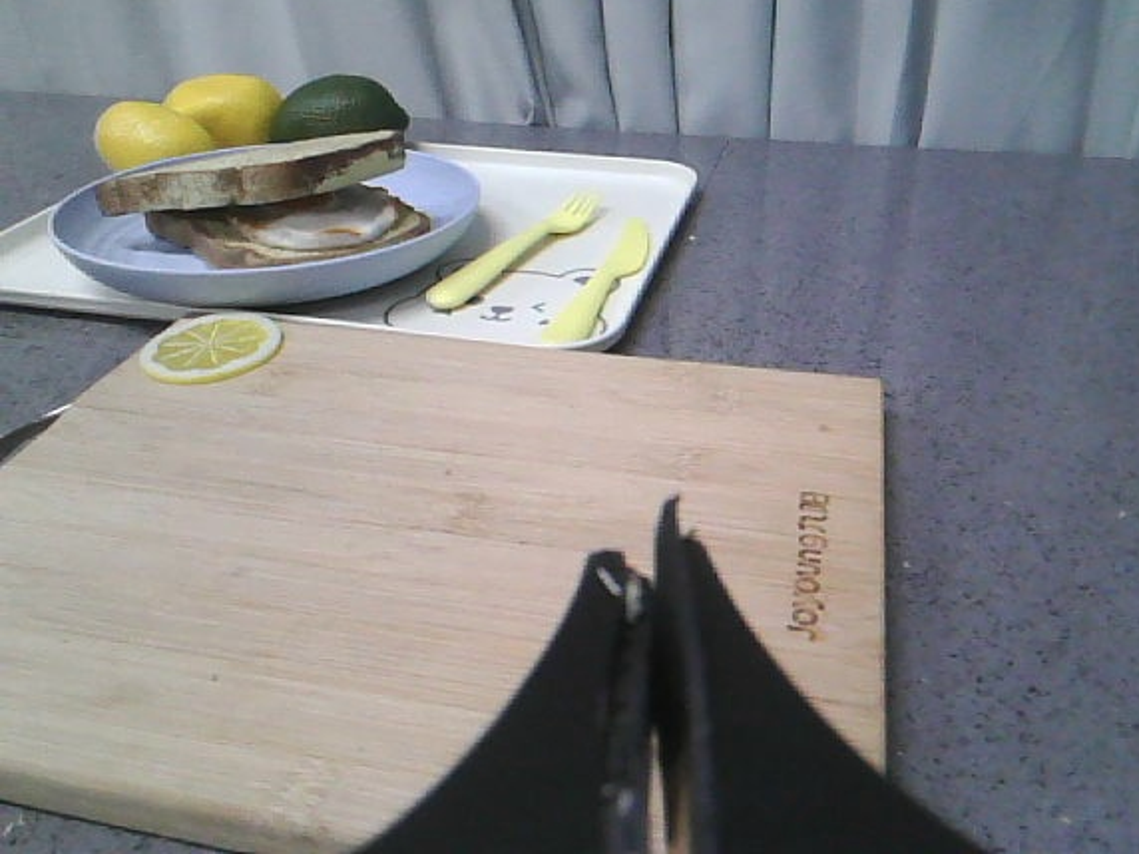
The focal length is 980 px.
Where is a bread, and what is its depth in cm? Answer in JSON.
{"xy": [299, 168], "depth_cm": 48.4}
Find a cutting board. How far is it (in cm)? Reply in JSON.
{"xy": [285, 576], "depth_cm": 32.0}
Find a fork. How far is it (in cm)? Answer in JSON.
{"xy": [453, 291], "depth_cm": 51.3}
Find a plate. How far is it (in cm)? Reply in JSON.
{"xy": [104, 247], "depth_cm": 53.1}
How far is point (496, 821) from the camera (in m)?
0.065
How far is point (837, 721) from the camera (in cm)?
26.7
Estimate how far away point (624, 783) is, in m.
0.070
